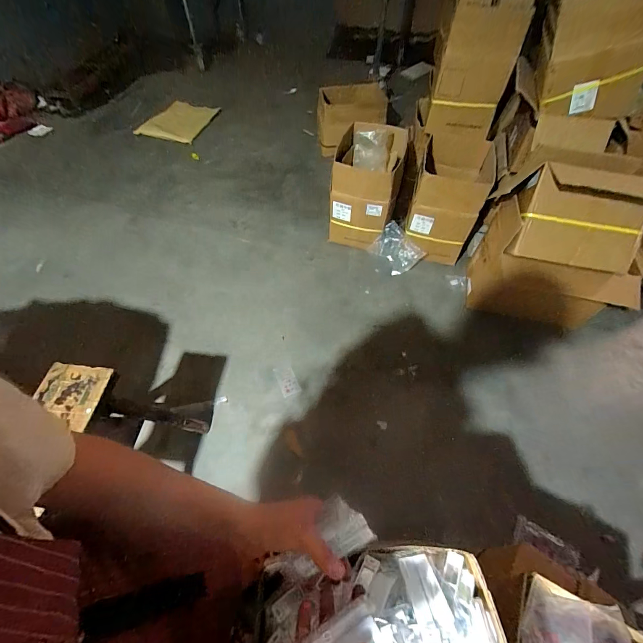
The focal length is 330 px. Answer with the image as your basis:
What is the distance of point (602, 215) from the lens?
1.117 metres

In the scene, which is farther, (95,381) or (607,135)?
(607,135)

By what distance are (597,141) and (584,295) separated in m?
0.607

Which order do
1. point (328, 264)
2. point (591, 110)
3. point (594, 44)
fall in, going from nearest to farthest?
point (594, 44)
point (591, 110)
point (328, 264)

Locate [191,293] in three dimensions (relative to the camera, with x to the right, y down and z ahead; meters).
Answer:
(-0.629, -0.133, 1.581)

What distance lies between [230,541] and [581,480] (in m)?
1.415

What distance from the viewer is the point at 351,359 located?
4.723 ft

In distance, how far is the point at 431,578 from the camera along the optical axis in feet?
1.384

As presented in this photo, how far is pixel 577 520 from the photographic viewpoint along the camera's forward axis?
42.69 inches

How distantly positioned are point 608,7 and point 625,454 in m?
1.488

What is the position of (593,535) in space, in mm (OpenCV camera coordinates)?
(879, 690, 1053)

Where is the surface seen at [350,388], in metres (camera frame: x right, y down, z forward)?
(0.123, 0.284, 1.371)

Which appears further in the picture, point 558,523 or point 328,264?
point 328,264

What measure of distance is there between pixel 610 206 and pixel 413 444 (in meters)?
1.061

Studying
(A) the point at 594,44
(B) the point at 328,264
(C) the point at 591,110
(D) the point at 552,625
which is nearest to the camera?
(D) the point at 552,625

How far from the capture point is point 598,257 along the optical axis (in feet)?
3.881

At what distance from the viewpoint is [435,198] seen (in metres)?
1.495

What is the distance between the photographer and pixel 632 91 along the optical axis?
1.151 m

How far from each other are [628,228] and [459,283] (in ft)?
2.213

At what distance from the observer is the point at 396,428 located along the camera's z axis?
1266mm

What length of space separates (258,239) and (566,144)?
4.985ft

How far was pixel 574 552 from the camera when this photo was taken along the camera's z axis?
1.031 m

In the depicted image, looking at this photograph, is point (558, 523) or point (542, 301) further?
point (542, 301)
